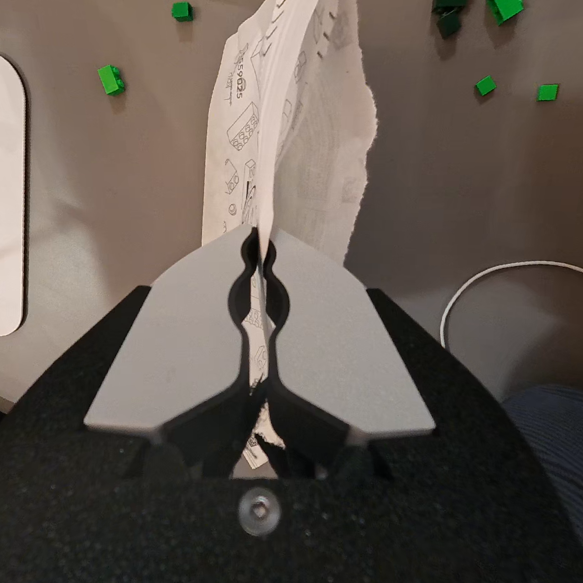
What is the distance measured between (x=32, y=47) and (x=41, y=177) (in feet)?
0.293

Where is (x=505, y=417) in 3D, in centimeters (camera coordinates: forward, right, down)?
(7.3, 3.7, 2.2)

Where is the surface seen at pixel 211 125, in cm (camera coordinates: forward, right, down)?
(20.7, -4.9, -10.0)

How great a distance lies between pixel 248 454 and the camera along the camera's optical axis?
1.015 ft

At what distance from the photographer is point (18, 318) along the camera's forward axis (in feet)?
0.964

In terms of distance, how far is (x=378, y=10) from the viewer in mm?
203

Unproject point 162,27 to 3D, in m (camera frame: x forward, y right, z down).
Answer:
(0.213, -0.084, -0.171)

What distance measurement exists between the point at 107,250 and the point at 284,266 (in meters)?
0.218

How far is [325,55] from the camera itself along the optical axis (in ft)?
0.380

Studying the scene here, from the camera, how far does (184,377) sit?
72mm

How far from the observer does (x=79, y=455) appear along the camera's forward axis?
0.059 meters

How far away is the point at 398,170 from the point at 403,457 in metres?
0.203

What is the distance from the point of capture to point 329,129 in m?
0.129

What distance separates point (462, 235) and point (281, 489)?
0.746ft

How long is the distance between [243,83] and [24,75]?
7.36 inches

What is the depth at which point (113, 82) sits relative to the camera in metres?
0.219

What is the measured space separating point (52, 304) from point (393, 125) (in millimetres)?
292

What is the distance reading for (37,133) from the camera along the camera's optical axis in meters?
0.242
